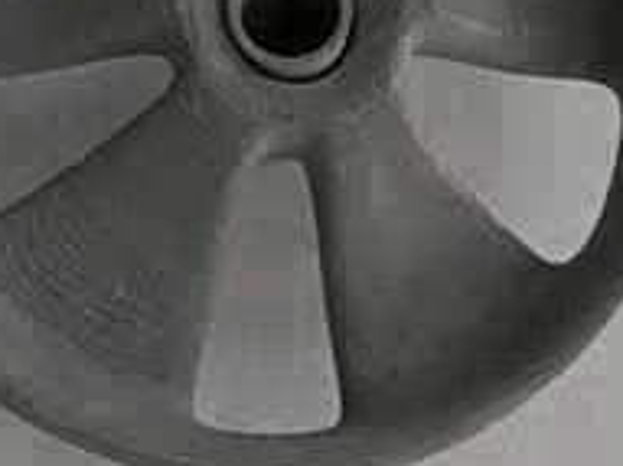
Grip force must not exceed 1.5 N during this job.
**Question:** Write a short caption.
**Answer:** A close-up of a spoked wheel with wide openings around a round centre hole.

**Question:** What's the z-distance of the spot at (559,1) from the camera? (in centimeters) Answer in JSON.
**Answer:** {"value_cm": 26.4}

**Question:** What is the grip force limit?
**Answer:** 1.5 N

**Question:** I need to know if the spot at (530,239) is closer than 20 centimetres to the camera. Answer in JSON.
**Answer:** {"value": false}

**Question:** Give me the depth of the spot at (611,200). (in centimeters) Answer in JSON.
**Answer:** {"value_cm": 25.6}

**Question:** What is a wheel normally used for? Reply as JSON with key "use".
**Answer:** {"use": "rotating about a central axis"}

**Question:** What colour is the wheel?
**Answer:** Dark grey

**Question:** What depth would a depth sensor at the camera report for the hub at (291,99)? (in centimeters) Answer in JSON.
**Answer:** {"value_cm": 21.8}

